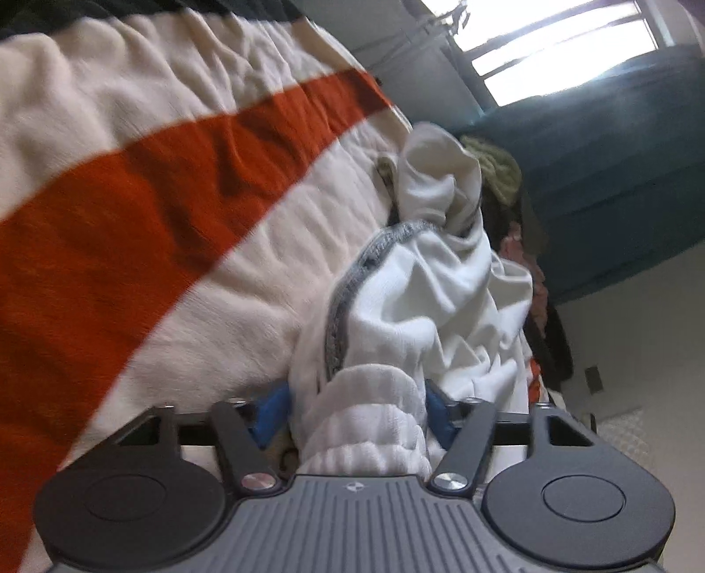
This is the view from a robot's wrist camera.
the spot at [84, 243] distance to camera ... 3.8 inches
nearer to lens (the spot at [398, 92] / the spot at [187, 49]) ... the spot at [187, 49]
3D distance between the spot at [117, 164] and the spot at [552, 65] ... 79.5 inches
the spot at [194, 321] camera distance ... 5.4 inches
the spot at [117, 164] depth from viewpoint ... 4.6 inches
